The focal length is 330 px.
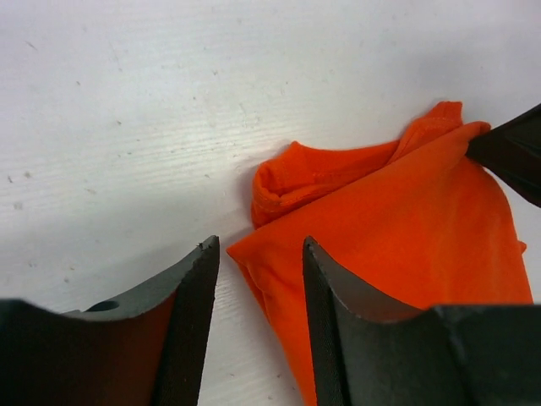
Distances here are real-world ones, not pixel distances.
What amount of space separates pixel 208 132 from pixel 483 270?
0.222m

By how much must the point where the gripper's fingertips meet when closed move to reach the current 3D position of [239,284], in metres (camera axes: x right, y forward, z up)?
(-0.015, 0.060, -0.025)

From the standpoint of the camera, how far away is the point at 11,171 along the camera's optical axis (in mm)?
164

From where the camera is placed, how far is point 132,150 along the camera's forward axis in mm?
184

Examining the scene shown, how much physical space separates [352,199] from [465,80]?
0.169 metres

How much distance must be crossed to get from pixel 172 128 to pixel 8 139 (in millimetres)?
80

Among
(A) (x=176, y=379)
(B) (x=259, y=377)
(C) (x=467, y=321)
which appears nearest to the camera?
(C) (x=467, y=321)

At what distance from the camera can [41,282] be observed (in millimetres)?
170

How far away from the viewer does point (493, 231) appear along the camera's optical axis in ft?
0.815

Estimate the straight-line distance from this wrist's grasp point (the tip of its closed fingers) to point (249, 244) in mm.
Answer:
41

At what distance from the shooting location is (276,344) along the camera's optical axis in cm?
21.9

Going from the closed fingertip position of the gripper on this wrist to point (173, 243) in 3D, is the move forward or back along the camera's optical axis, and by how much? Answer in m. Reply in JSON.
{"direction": "forward", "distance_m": 0.045}

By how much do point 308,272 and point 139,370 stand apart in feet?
0.250

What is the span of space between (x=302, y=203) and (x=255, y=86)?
80mm

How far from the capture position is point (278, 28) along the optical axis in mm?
214

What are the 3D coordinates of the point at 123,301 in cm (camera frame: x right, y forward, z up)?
(-3.7, 7.9, -2.3)

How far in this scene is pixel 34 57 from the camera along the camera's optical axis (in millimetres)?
167

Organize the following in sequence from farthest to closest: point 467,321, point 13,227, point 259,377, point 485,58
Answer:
point 485,58, point 259,377, point 13,227, point 467,321

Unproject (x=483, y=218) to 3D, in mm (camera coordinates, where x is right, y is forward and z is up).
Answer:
(157, 247, -10)

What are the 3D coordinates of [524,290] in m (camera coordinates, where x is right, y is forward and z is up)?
(0.198, 0.260, -0.068)

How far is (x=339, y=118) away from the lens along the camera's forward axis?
0.232 meters

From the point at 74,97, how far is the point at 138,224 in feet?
0.247

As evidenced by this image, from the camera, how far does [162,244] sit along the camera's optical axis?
0.628ft

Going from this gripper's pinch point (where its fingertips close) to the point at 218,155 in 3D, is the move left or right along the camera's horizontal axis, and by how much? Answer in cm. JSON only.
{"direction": "left", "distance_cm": 2.7}

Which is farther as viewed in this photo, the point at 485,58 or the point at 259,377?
the point at 485,58

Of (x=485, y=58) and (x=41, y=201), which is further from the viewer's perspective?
(x=485, y=58)

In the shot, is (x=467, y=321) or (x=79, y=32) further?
(x=79, y=32)
